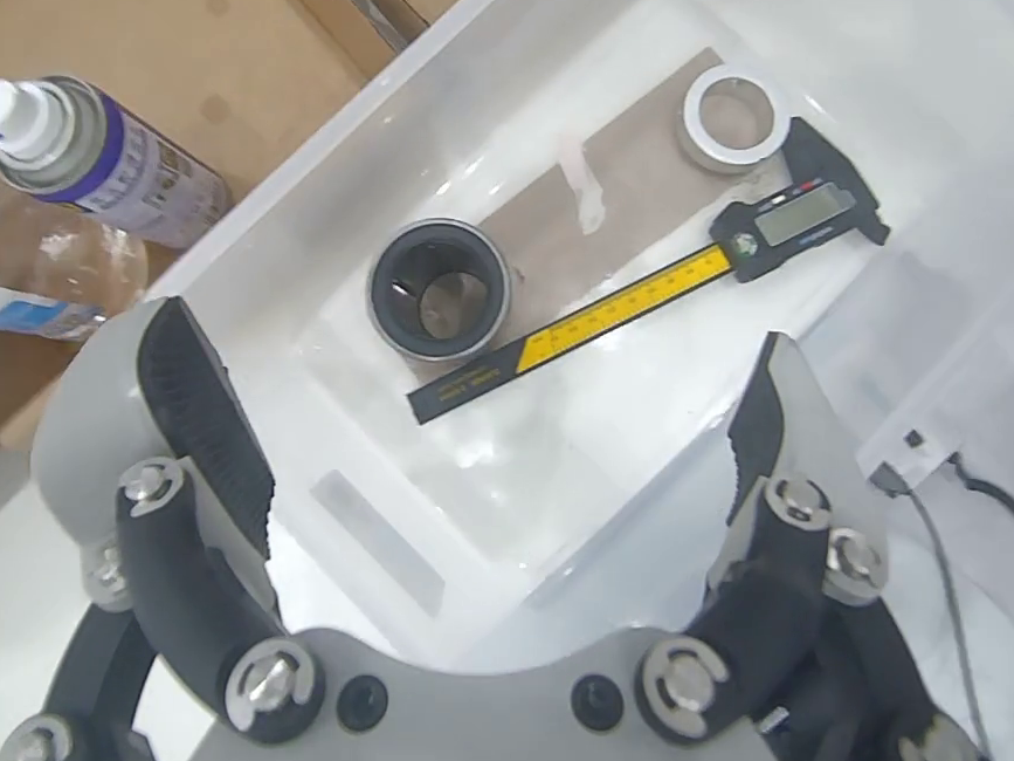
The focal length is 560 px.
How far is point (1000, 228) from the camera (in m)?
0.209
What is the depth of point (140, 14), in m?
0.290
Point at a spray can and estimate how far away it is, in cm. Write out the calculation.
Location: (62, 142)
Edges: (72, 204), (120, 105)
Span in pixels = √((120 − 72)² + (204 − 105)²) = 110 px
True span ≈ 3.8 cm
Distance = focal length × true span / span in pixels = 560 × 3.8 / 110 = 19.3 cm
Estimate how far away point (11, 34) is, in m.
0.292
